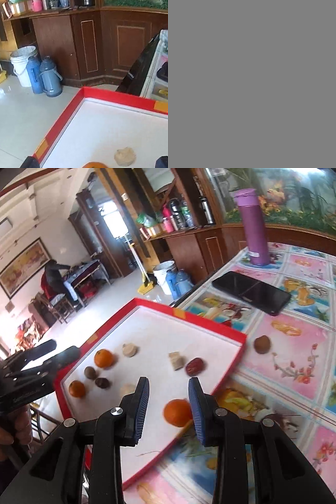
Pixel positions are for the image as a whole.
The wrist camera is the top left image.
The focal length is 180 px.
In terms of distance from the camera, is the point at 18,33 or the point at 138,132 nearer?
the point at 138,132

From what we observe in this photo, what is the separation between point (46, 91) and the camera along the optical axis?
168.7 centimetres

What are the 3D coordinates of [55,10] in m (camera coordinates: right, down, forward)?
(-0.256, -0.659, 1.494)

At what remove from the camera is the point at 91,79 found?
5.630 feet

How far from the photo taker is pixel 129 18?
132.7 centimetres

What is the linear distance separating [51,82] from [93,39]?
0.529 m

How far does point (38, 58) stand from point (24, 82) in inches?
12.17

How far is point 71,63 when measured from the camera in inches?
64.43

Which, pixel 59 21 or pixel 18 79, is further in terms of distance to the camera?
pixel 18 79

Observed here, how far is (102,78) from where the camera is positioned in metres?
1.731

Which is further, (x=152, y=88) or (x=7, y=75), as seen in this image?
(x=7, y=75)

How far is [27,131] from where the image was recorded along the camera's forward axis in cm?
135.7

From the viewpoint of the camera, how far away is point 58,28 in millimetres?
1489

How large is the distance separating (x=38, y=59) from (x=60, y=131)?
5.094 feet

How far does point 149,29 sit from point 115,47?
0.340 metres

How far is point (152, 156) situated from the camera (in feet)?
0.695

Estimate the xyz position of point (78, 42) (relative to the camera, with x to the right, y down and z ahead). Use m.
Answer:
(-0.050, -0.354, 1.515)
